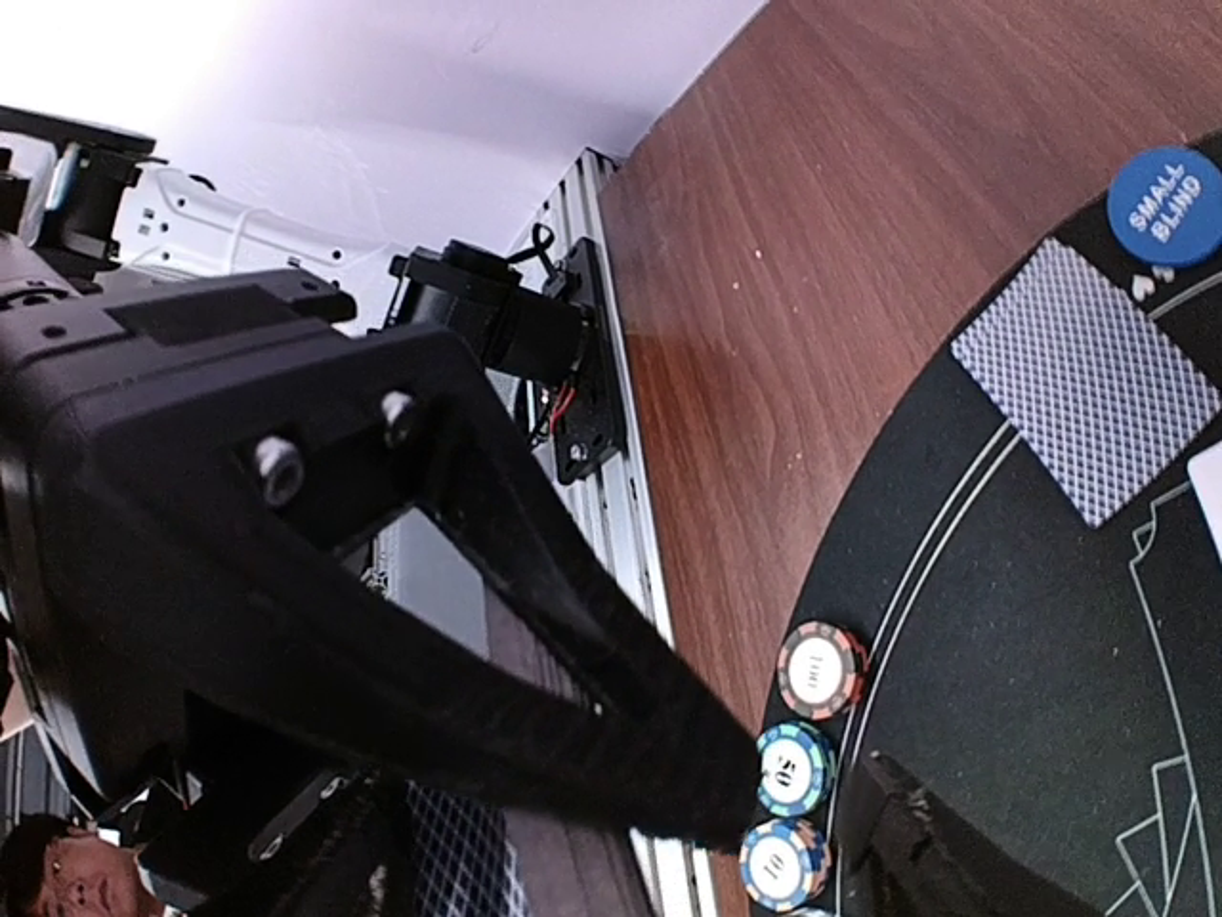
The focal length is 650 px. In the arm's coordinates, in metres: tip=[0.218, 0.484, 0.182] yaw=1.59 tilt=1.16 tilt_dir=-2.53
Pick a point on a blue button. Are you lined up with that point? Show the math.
Blue button: pixel (1148, 218)
Going straight down, the gripper lands at: (1006, 733)
Gap right in the image ≈ 0.107 m
Gap up in the image ≈ 0.152 m
Image right, in the arm's axes = (cos(yaw), sin(yaw)) = (cos(1.59), sin(1.59)) = (-0.019, 1.000)
Image up, in the arm's axes = (-sin(yaw), cos(yaw)) = (-1.000, -0.019)
Move = gap right × image right + gap up × image up = 0.107 × (-0.019, 1.000) + 0.152 × (-1.000, -0.019) = (-0.154, 0.104) m
New position = tip + move = (0.218, 0.484) + (-0.154, 0.104) = (0.064, 0.588) m
Distance to move = √((-0.154)² + 0.104²) = 0.186 m
Lined up (within 0.02 m)? 0.186 ≥ 0.02, so no
